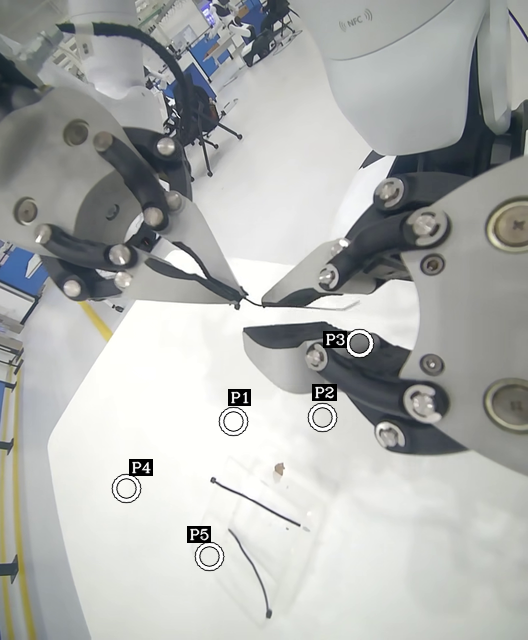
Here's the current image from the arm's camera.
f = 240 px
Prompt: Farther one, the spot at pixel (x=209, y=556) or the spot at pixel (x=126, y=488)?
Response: the spot at pixel (x=126, y=488)

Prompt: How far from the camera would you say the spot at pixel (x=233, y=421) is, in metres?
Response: 0.298 meters

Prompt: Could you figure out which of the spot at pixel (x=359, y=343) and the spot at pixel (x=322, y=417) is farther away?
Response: the spot at pixel (x=322, y=417)

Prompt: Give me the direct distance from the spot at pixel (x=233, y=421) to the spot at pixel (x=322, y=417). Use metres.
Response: 0.119 meters

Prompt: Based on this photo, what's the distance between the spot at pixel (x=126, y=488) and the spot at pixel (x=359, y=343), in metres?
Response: 0.432 meters

